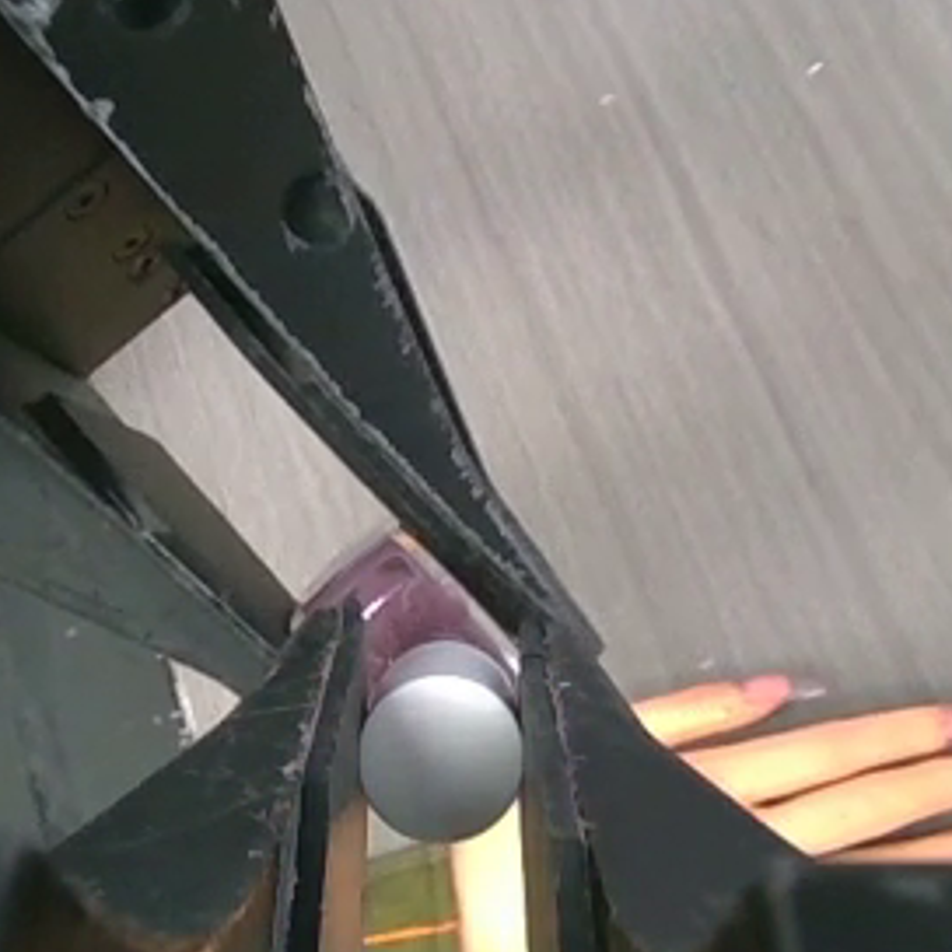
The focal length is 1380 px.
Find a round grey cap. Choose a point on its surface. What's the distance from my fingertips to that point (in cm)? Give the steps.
Where the fingertips would meet: pixel (451, 650), depth ≈ 14.9 cm
Round grey cap: pixel (446, 729), depth ≈ 12.7 cm
Ahead = object depth - fingertip depth = 12.7 - 14.9 = -2.2 cm
Right of the fingertips ≈ 0.0 cm
Down from the fingertips ≈ 0.5 cm
Distance = sqrt(ahead^2 + right^2 + down^2) = sqrt((-2.2)^2 + 0.0^2 + 0.5^2) = 2.3 cm
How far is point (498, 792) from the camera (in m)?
0.13
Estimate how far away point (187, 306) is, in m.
0.51
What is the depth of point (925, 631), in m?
0.42
